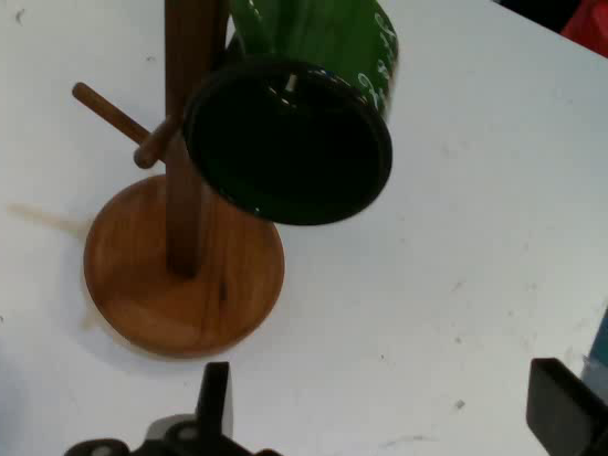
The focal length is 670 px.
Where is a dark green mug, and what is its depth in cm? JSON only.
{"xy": [287, 135], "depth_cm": 34.4}
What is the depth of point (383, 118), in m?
0.268
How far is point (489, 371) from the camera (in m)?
0.494
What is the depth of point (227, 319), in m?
0.485
